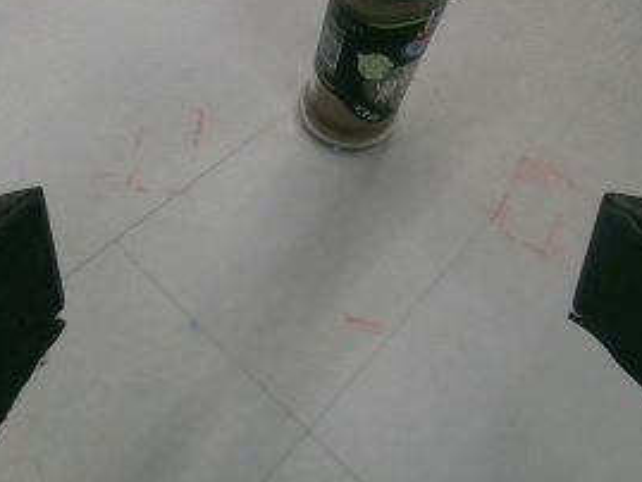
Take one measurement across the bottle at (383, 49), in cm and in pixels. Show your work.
True size ≈ 3.4 cm
Edge pixels: (325, 20), (415, 65)
Size in the image = sqrt((415 - 325)^2 + (65 - 20)^2) = 101 px
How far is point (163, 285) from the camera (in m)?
0.175
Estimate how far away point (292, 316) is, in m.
0.176
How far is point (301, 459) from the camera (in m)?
0.155
